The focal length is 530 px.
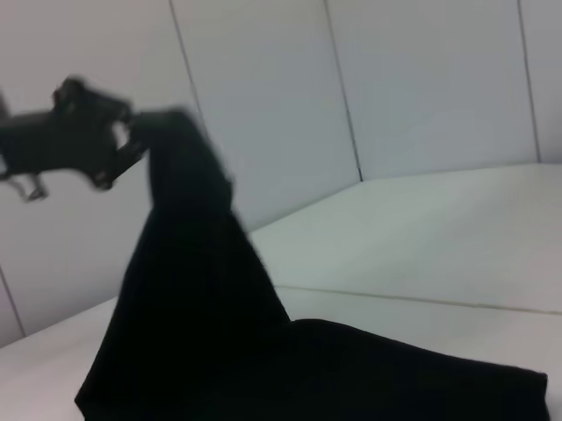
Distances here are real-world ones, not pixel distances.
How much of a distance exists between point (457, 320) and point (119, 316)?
29.1 cm

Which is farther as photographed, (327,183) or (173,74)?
(327,183)

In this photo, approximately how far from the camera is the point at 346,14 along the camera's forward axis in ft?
3.826

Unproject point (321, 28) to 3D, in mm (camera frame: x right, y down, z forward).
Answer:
(78, -405, 1180)

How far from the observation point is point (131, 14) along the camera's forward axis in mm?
885

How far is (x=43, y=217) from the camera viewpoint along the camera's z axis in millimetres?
799

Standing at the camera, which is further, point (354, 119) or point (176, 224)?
point (354, 119)

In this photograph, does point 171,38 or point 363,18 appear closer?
point 171,38

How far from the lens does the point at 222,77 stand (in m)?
1.006

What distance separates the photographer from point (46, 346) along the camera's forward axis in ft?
2.235

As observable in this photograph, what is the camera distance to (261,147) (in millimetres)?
1070

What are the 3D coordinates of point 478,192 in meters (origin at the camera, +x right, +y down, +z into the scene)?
(0.326, -0.033, 0.909)

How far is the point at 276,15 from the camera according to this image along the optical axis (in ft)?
3.584

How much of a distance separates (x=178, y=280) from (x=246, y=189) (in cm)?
60.5

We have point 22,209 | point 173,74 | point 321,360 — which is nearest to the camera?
point 321,360

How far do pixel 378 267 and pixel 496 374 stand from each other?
299 millimetres

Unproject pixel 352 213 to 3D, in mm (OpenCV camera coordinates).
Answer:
(124, 3, 994)

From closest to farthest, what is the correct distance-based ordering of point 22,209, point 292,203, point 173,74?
point 22,209 < point 173,74 < point 292,203

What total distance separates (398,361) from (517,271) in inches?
8.33

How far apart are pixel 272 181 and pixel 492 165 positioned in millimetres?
440

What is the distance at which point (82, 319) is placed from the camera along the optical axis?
759mm

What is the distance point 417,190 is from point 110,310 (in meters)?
0.607

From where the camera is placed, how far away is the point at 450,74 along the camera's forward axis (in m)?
1.057
